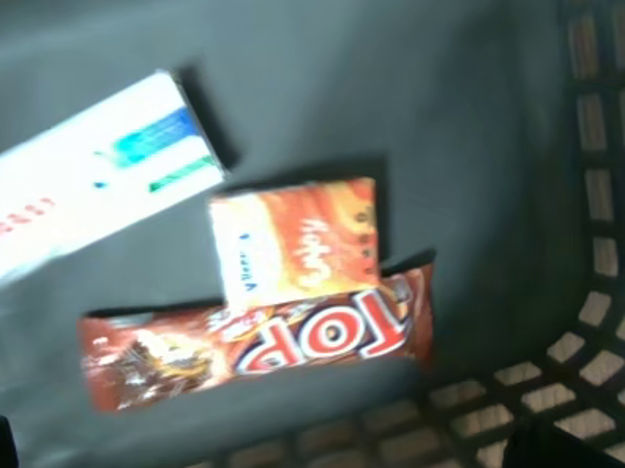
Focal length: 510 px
estimated width of the orange packet located at (295, 238) = 2.0 in
the basket depth (from camera) = 9.9 in
the orange packet located at (295, 238) max extent = 2.9 in
